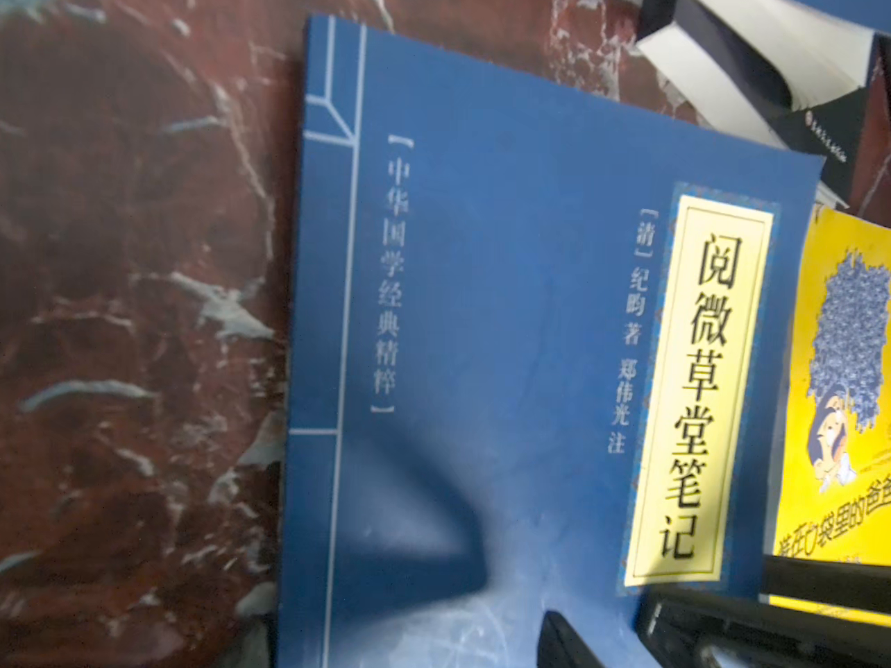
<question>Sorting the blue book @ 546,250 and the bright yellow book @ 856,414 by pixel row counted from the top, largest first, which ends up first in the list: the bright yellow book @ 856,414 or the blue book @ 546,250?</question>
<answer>the bright yellow book</answer>
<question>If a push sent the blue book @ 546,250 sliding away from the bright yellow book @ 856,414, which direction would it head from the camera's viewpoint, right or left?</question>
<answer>left</answer>
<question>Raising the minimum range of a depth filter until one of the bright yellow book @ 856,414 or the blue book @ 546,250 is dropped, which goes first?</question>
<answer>the blue book</answer>
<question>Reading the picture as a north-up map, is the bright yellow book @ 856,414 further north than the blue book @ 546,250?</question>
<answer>no</answer>
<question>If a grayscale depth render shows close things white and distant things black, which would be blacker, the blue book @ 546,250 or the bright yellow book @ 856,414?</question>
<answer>the bright yellow book</answer>
